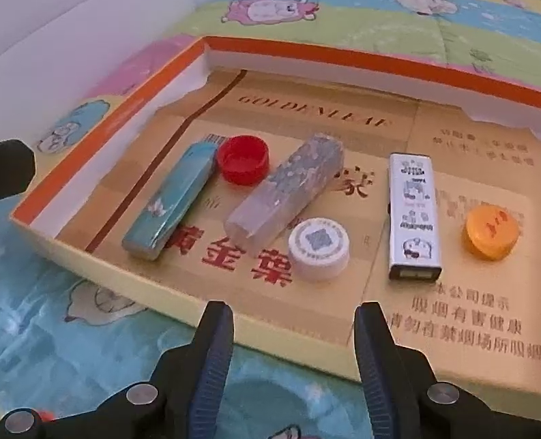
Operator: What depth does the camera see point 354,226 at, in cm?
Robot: About 21.9 centimeters.
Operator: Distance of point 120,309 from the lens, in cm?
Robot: About 19.3 centimeters.
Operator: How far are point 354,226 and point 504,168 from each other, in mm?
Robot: About 114 millimeters.
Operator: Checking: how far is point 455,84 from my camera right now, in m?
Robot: About 0.276 meters.
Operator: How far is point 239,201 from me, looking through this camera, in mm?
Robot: About 238 millimeters.
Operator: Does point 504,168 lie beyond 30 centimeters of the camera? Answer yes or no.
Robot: No.
